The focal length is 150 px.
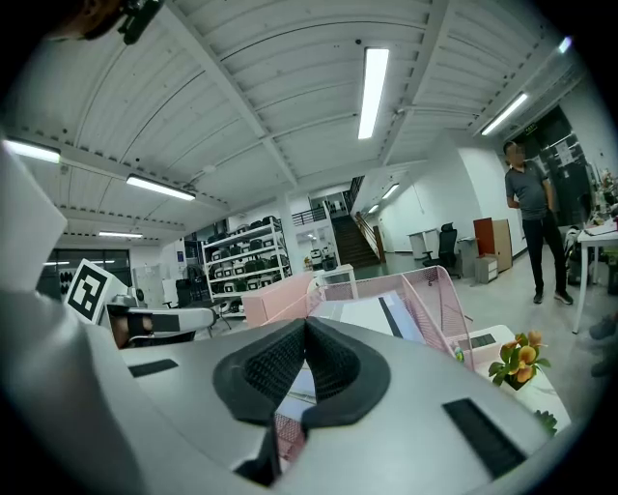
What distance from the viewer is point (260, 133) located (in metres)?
1.492

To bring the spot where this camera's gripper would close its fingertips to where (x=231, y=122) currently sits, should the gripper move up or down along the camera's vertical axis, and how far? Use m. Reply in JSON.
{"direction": "up", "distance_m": 1.572}

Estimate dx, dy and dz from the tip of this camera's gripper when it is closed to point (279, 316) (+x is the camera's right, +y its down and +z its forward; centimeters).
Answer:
(-4.6, 8.1, 15.0)

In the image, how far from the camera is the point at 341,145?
2.281 metres

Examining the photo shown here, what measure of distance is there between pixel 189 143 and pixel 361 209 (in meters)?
5.044

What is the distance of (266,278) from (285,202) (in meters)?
1.726

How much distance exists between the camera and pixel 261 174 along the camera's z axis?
2.673 metres

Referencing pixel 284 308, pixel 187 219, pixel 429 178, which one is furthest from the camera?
pixel 187 219

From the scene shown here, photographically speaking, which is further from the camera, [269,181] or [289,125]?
[269,181]

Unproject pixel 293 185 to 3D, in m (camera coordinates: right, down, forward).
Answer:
(-0.332, -1.359, 3.141)

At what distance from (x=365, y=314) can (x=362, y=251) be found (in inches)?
191.88

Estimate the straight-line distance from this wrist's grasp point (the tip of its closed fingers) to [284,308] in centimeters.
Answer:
20.5

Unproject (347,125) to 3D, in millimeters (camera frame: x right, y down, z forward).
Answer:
(596, -1821, 1806)

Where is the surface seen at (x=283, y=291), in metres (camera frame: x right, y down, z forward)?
(-0.052, 0.099, 0.303)

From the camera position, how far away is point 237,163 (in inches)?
85.39

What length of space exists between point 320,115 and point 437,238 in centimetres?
345.8

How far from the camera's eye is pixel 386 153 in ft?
7.802

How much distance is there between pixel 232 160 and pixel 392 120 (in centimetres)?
267.0

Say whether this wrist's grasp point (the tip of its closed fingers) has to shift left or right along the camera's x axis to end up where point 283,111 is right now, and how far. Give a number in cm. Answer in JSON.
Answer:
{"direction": "left", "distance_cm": 29.5}

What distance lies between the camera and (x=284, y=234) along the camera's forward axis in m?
3.138

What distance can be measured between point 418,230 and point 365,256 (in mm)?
1857

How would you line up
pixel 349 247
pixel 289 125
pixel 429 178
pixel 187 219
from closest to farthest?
pixel 289 125
pixel 429 178
pixel 187 219
pixel 349 247

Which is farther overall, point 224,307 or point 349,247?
point 349,247

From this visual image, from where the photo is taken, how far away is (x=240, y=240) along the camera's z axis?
3.343m

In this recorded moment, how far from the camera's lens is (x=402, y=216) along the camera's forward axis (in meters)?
4.300

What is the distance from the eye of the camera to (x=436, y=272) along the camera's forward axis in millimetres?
272

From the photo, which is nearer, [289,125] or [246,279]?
[289,125]
